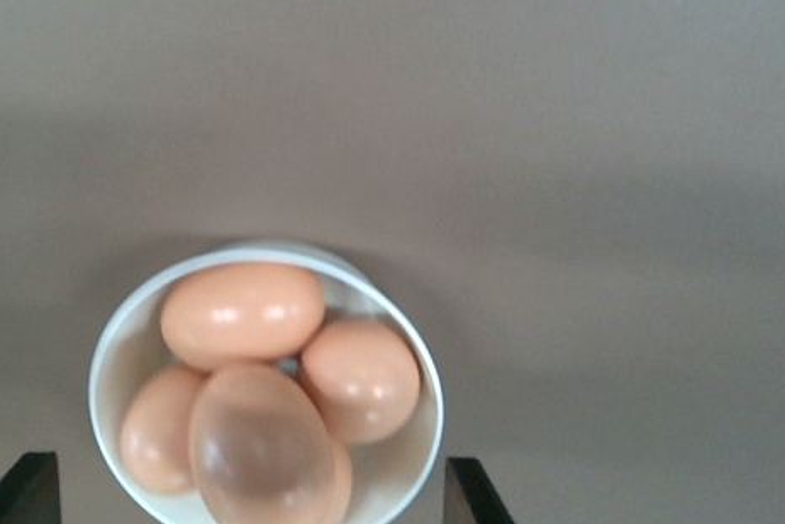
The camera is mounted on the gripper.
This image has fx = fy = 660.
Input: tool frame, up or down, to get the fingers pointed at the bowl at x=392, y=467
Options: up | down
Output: down
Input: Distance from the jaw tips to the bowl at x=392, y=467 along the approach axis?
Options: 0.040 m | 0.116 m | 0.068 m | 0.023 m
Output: 0.068 m
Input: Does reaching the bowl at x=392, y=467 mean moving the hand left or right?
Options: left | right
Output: right
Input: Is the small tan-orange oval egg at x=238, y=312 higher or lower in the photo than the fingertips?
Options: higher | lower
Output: higher
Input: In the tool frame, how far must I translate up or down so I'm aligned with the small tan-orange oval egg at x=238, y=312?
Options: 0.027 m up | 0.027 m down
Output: 0.027 m up
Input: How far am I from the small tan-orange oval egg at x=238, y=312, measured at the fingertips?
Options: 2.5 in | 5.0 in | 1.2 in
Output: 2.5 in
